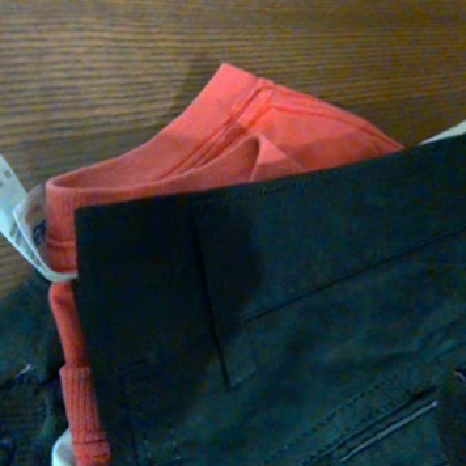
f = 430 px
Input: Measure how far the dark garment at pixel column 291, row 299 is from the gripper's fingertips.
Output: about 4.9cm
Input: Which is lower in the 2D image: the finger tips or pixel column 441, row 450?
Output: pixel column 441, row 450
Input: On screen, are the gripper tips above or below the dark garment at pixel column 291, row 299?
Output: below
